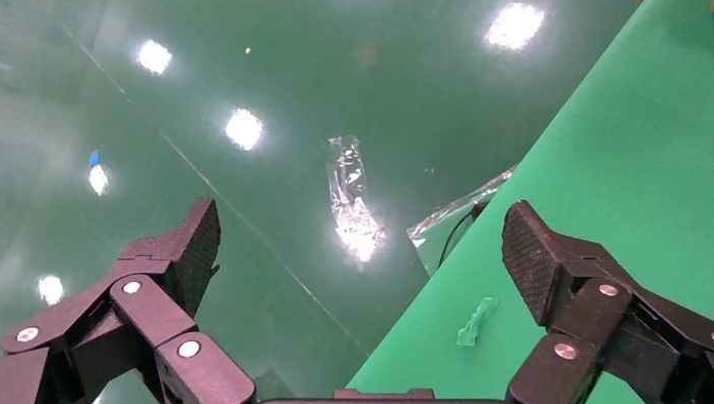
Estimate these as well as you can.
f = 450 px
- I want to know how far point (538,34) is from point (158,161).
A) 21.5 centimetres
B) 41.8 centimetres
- B
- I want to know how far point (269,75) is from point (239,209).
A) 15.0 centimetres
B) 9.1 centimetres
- A
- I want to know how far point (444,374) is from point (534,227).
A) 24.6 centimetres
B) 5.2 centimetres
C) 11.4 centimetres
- A
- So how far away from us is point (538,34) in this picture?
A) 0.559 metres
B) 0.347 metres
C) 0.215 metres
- B
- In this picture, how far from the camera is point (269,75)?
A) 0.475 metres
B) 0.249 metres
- A
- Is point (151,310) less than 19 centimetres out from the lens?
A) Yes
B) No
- A
